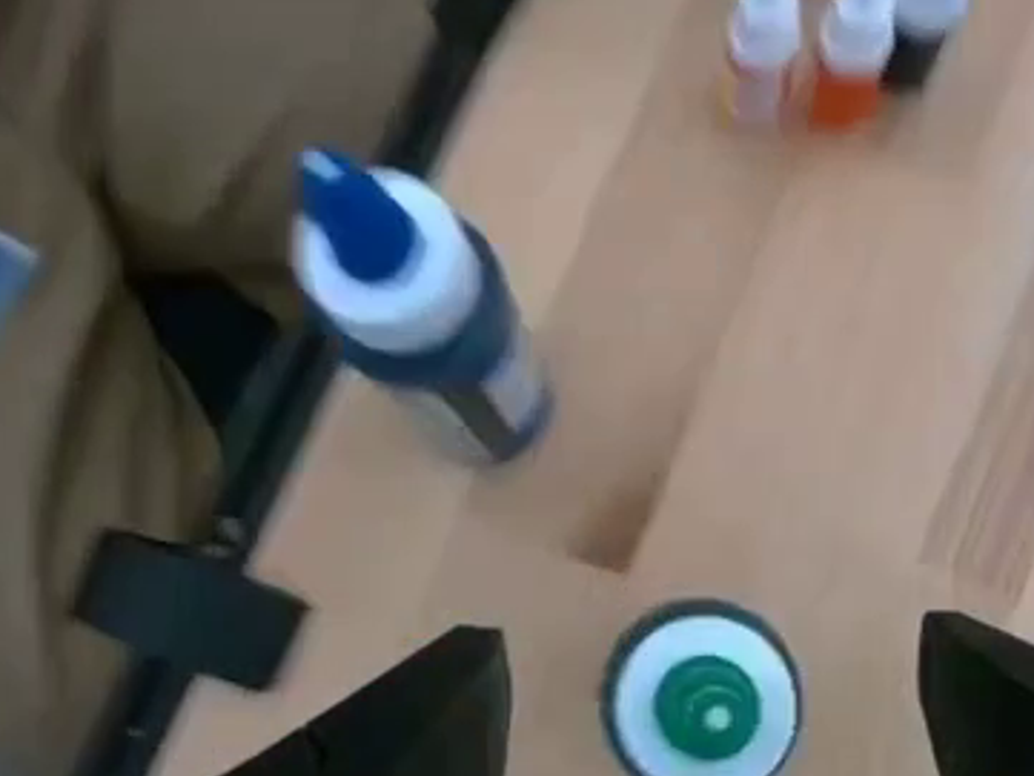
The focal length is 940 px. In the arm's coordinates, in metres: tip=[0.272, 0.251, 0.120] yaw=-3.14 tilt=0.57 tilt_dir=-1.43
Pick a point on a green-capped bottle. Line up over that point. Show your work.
Green-capped bottle: at (706, 702)
Going straight down, the gripper lands at: (717, 656)
Gap right in the picture ≈ -0.001 m
Gap up in the picture ≈ -0.007 m
Picture right, in the arm's axes = (cos(yaw), sin(yaw)) = (cos(-3.14), sin(-3.14)) = (-1.000, -0.002)
Picture up, in the arm's axes = (-sin(yaw), cos(yaw)) = (0.002, -1.000)
Move = gap right * picture right + gap up * picture up = -0.001 * (-1.000, -0.002) + (-0.007) * (0.002, -1.000) = (0.001, 0.007) m
New position = tip + move = (0.272, 0.251) + (0.001, 0.007) = (0.273, 0.258) m
Distance to move = sqrt(0.001^2 + 0.007^2) = 0.007 m
Lined up already (within 0.02 m)? 0.007 < 0.02, so yes
